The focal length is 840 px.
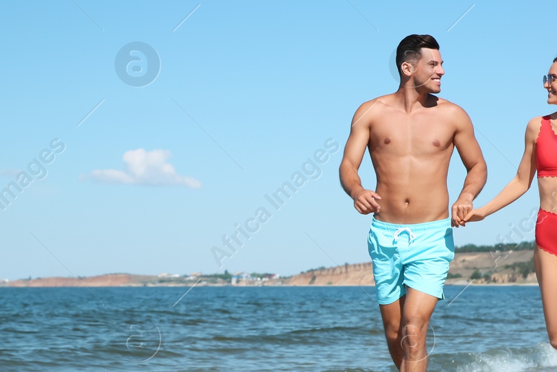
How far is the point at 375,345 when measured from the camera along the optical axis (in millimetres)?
15586

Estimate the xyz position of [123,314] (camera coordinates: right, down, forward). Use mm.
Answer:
(-6496, 5386, 35158)

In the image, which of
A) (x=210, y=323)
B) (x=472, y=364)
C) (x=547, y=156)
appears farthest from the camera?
(x=210, y=323)

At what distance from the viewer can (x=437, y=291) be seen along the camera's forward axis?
5110mm

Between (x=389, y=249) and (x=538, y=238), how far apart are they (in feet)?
2.88

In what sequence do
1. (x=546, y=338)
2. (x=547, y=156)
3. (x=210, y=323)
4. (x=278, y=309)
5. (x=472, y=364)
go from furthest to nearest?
1. (x=278, y=309)
2. (x=210, y=323)
3. (x=546, y=338)
4. (x=472, y=364)
5. (x=547, y=156)

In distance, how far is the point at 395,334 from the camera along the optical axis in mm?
5310

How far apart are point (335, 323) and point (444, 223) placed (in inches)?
782

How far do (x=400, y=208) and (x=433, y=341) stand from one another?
38.9 ft

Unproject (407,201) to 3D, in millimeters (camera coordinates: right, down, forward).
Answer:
(786, 96, 5155)

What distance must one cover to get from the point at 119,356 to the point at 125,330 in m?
9.63

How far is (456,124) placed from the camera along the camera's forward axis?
17.0ft

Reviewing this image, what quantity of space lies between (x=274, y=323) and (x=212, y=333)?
6.31 metres

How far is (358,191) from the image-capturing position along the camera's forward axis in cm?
499

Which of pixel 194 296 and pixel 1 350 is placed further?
pixel 194 296

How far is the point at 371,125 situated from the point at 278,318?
2472cm

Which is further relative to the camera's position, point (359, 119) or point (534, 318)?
point (534, 318)

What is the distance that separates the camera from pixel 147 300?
6655 cm

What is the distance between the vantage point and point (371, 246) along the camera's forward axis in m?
5.30

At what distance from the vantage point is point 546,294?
497 centimetres

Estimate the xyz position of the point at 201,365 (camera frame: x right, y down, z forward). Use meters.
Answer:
(-1.08, 2.53, 11.82)

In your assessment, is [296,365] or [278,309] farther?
[278,309]

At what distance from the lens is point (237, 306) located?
4428 cm
